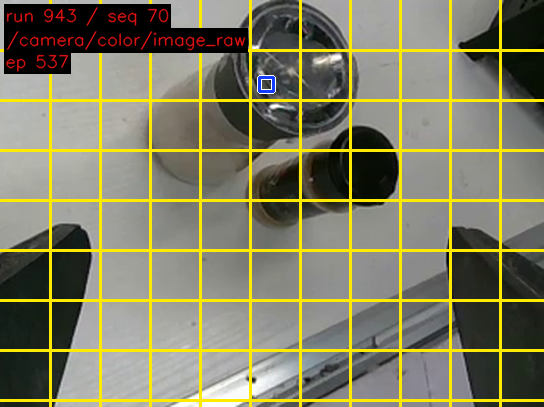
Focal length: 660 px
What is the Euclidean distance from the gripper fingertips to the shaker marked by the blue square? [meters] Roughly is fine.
0.14 m
